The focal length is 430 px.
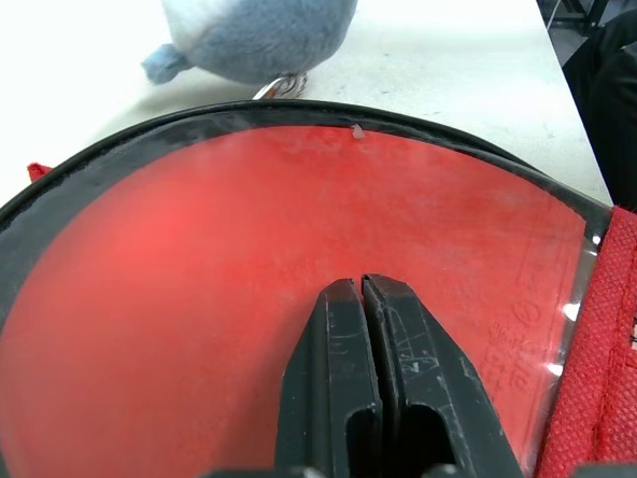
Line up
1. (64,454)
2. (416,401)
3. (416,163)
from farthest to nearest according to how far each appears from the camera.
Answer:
(416,163) → (64,454) → (416,401)

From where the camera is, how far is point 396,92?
0.213 m

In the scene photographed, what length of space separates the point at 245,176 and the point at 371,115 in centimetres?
5.6

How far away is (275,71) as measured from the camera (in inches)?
7.22

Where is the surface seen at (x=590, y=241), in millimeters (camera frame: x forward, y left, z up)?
(123, -79, -1)

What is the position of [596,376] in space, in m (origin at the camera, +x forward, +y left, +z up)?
(0.095, -0.063, -0.031)

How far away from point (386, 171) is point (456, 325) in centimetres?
6.1

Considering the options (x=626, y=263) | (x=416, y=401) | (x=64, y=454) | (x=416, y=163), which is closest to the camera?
(x=416, y=401)

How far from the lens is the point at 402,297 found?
83 mm

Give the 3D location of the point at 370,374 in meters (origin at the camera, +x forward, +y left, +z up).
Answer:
(0.065, -0.008, -0.021)

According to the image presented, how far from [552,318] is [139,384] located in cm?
10.2

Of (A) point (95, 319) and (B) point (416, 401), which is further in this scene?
(A) point (95, 319)

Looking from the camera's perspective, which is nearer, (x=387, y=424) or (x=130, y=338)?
(x=387, y=424)

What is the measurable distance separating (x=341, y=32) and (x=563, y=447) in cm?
17.1

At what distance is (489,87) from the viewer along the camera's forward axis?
0.215 m

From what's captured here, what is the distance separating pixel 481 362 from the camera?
0.330ft

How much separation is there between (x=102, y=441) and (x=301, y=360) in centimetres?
5.2

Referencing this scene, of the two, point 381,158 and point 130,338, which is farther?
point 381,158

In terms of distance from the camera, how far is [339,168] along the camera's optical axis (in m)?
0.147

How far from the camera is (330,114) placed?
16.5 centimetres

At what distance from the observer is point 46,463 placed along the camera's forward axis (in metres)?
0.086

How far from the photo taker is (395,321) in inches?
2.93
